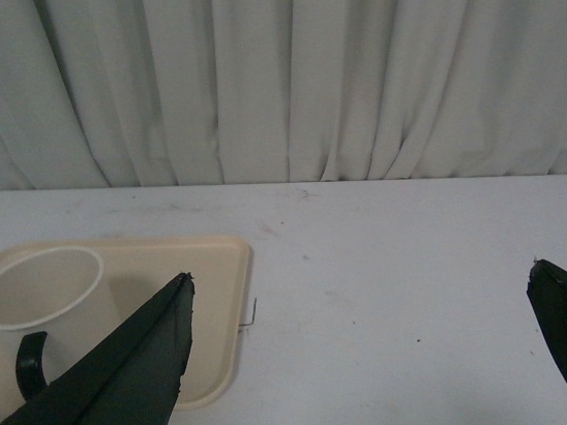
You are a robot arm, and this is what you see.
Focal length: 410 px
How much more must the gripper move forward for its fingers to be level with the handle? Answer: around 0.104 m
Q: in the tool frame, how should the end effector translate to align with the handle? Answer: left 0.206 m / down 0.196 m
